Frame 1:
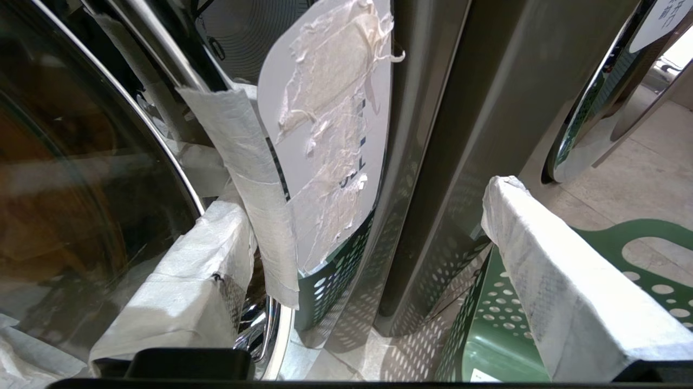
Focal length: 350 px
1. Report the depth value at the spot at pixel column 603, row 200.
Its depth is about 85.5 centimeters.
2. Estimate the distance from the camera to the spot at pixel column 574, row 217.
81.6 centimeters from the camera.
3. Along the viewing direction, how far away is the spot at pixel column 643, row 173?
Roughly 91.9 centimeters.
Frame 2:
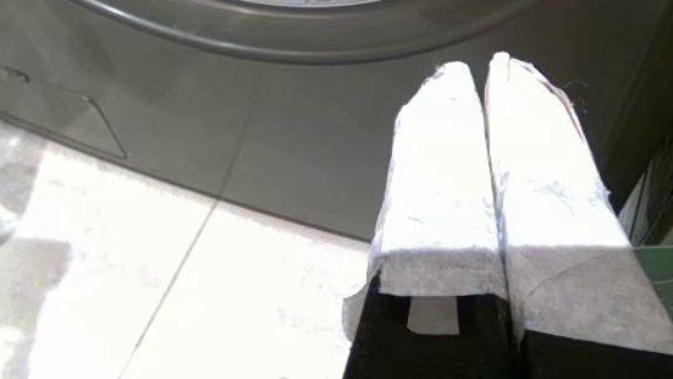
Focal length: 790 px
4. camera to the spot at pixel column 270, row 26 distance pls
52.5 centimeters from the camera.
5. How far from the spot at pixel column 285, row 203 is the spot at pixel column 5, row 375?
They're about 28.2 centimeters apart.
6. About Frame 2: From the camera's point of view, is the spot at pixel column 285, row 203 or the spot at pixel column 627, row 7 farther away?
The spot at pixel column 285, row 203 is further away.
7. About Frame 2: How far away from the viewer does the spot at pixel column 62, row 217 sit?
Depth: 80.0 centimeters.
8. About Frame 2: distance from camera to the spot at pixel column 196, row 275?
It's about 76.5 centimeters away.
